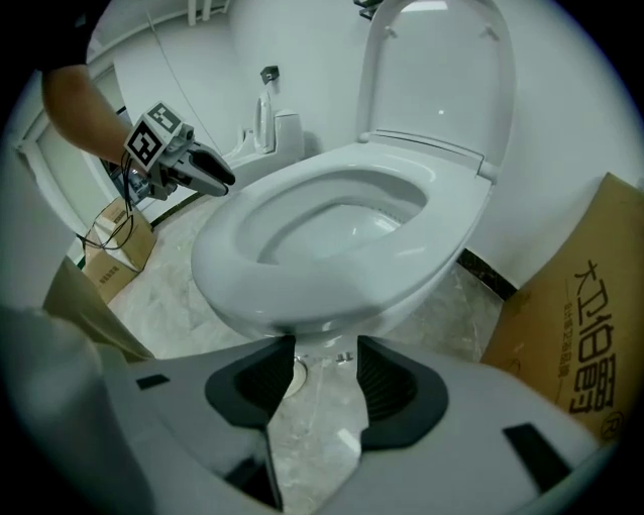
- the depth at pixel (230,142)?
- Pixel (230,142) appears at a camera distance of 1692 mm.
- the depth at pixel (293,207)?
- Pixel (293,207) appears at a camera distance of 305 mm.
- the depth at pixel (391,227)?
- Pixel (391,227) appears at a camera distance of 384 mm.
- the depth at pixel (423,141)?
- Pixel (423,141) appears at a camera distance of 273 mm.
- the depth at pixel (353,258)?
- Pixel (353,258) appears at a camera distance of 124 mm.
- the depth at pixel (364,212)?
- Pixel (364,212) appears at a camera distance of 414 mm.
